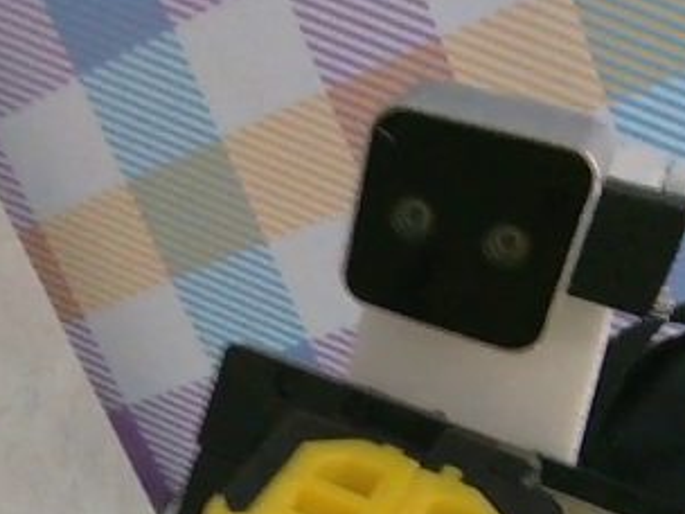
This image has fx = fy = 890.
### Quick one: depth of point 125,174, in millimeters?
~707 millimeters.

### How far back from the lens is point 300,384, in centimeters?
~18.2 centimeters.

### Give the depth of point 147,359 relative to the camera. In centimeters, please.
~74.2 centimeters.

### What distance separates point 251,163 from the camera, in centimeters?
~69.2 centimeters.

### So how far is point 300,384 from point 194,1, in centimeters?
~54.2 centimeters.

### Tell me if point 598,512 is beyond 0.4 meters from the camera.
No.

